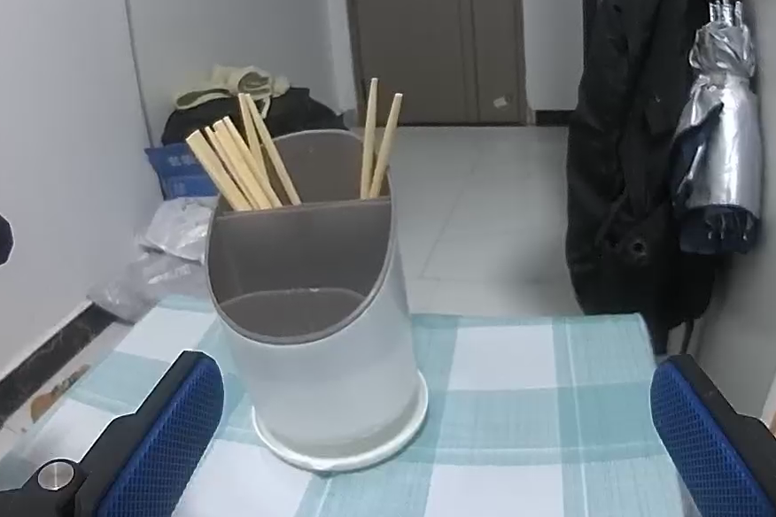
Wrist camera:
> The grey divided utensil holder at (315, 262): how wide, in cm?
9.9 cm
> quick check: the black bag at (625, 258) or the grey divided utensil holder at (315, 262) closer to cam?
the grey divided utensil holder
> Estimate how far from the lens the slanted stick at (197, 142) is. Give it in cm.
29.6 cm
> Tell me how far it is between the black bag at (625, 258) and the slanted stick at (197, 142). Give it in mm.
393 mm
